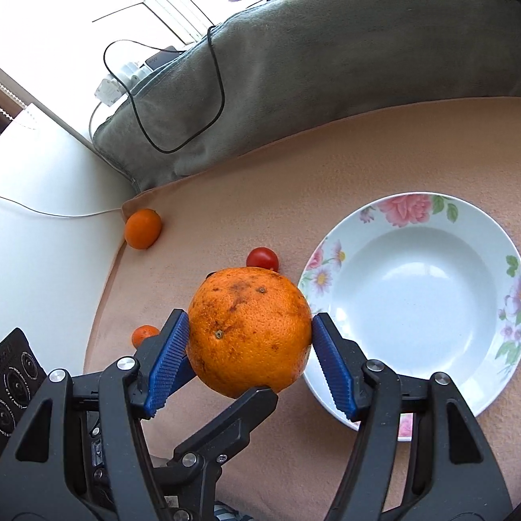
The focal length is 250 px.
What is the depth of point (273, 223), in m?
0.279
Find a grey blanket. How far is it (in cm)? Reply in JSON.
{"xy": [300, 64], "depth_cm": 20.9}
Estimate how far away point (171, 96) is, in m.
0.280
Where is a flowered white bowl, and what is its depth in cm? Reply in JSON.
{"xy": [418, 277], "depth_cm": 15.9}
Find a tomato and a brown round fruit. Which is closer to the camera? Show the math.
Tomato: at (262, 257), depth: about 23.5 cm
Brown round fruit: at (249, 317), depth: about 10.6 cm
Depths: 10.6 < 23.5
Answer: brown round fruit
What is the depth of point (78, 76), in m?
0.364
